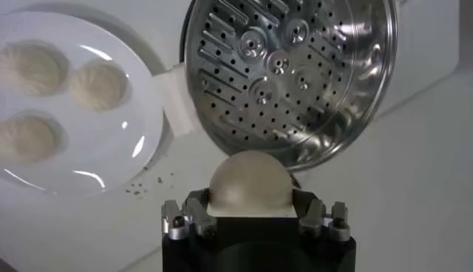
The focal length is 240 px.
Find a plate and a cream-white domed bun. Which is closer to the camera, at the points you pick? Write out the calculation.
Plate: at (111, 139), depth ≈ 47.0 cm
Cream-white domed bun: at (26, 134), depth ≈ 41.1 cm
Compare the depths: 41.1 < 47.0
Closer: cream-white domed bun
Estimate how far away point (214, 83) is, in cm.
35.7
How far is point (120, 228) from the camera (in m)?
0.544
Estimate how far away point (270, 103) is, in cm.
39.2
